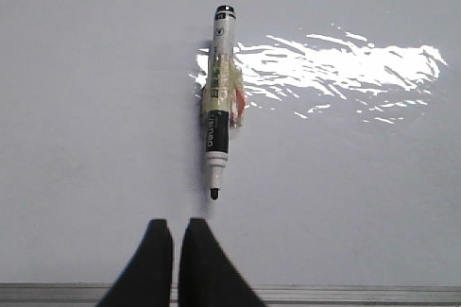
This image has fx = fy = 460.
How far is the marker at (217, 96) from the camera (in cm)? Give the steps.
Physical size ≈ 13.5 cm
Opposite edges: (212, 198), (223, 6)
Apparent size = √((223 − 212)² + (198 − 6)²) = 192 px
Distance from the camera = focal length × physical size ÷ apparent size = 460 × 13.5 ÷ 192 = 32.3 cm
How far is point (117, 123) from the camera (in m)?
0.325
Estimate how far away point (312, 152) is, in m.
0.325
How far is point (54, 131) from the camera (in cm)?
32.0
